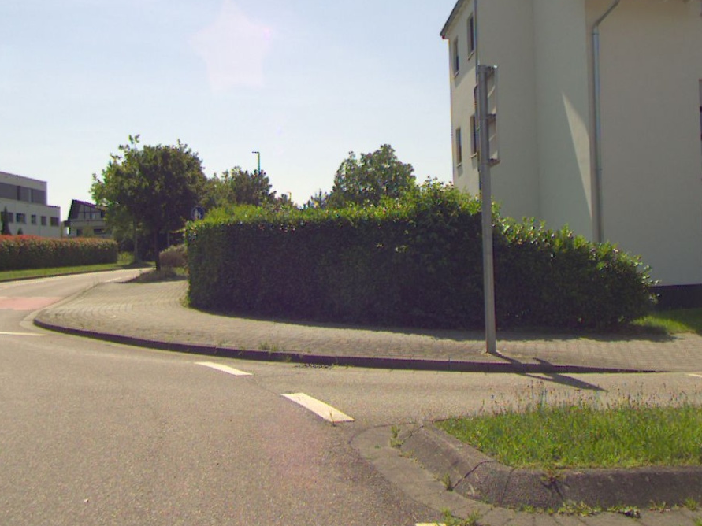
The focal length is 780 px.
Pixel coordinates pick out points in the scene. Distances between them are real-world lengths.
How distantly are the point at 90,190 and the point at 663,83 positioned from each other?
5013cm

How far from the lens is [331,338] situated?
39.3 feet

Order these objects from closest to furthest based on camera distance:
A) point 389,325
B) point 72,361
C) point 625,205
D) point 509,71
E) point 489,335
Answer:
point 72,361
point 489,335
point 389,325
point 625,205
point 509,71

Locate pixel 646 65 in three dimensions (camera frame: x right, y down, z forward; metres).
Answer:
(6.73, -4.36, 18.17)

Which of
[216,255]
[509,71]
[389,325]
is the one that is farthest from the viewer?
[509,71]

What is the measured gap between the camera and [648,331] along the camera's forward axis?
13262 millimetres

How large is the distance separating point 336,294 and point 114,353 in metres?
4.94

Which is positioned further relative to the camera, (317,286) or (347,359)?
(317,286)

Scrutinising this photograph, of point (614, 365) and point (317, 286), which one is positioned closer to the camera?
point (614, 365)

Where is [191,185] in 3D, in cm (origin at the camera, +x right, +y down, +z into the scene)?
(-748, -349, 3563)

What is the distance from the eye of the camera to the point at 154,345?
1222 centimetres

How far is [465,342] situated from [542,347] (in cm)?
109

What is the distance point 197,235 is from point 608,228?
931cm

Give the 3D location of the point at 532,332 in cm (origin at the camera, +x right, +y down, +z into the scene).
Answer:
(290, 108, 1287)

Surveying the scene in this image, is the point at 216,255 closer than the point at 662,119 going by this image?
Yes

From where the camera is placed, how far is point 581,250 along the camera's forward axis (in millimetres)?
13969

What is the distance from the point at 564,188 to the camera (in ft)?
62.2

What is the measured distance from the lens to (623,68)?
58.8 feet

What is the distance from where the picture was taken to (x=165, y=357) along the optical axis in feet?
34.5

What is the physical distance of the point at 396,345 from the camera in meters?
11.2

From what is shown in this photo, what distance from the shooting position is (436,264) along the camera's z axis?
13.9m

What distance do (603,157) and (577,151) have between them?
1.88 feet

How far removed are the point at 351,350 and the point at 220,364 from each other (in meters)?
1.85
